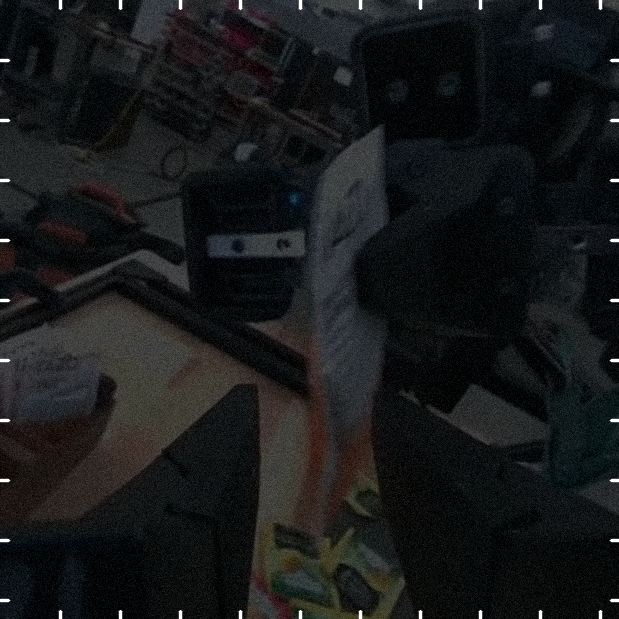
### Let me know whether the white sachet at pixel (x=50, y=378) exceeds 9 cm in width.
no

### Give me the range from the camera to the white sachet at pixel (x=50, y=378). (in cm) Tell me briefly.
About 41.4 cm.

